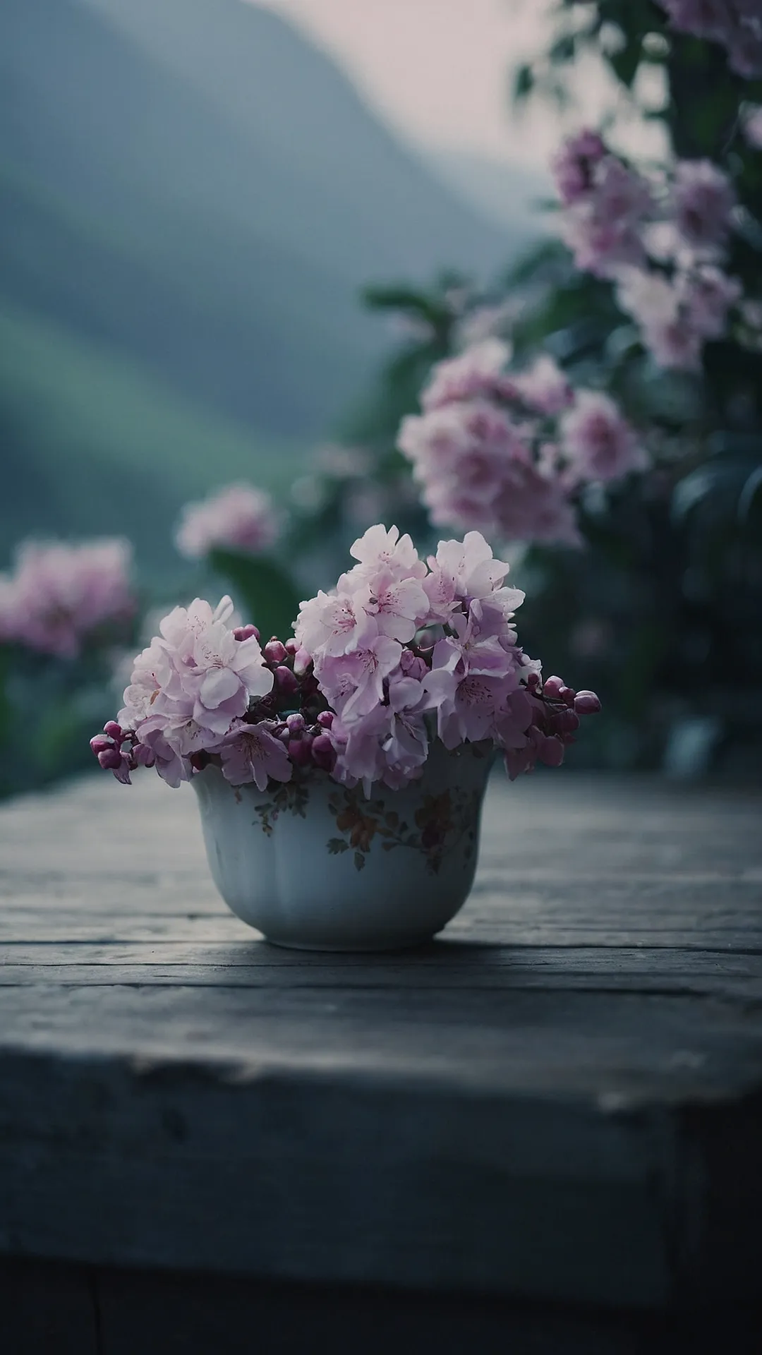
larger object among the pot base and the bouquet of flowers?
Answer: The bouquet of flowers.
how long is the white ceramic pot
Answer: Around 10.4 centimeters.
